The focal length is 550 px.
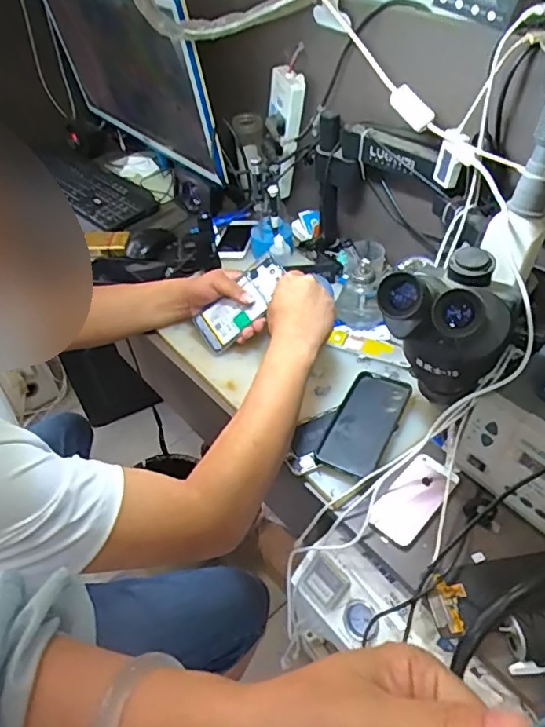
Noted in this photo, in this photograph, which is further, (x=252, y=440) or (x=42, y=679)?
(x=252, y=440)

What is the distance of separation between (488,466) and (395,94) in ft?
1.55

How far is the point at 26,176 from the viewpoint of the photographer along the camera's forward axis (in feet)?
2.07

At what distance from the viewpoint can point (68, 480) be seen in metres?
0.53

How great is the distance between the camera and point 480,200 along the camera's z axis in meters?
0.73

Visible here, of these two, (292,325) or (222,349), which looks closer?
(292,325)

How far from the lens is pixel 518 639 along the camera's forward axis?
53.9 centimetres

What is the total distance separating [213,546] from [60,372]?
4.141 feet

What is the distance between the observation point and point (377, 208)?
93.2 centimetres

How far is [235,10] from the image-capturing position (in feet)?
2.50

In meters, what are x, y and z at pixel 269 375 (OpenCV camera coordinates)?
(-0.003, 0.015, 0.663)

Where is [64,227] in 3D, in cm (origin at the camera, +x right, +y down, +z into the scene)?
(-26.3, -17.2, 70.1)

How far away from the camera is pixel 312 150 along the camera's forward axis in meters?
0.90

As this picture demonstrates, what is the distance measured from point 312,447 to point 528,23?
52.7 cm

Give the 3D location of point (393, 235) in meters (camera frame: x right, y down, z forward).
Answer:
(0.212, -0.224, 0.970)

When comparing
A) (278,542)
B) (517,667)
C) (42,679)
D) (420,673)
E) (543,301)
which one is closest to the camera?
(420,673)

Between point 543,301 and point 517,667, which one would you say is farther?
point 543,301

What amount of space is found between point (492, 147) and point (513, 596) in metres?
0.52

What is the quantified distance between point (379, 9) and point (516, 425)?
56.9 centimetres

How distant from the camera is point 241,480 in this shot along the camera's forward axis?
601mm

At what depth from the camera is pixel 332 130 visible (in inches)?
34.19

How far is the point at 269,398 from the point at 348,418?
14.5 centimetres

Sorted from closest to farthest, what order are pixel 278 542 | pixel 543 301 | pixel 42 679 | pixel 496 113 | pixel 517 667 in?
pixel 42 679 < pixel 517 667 < pixel 496 113 < pixel 543 301 < pixel 278 542
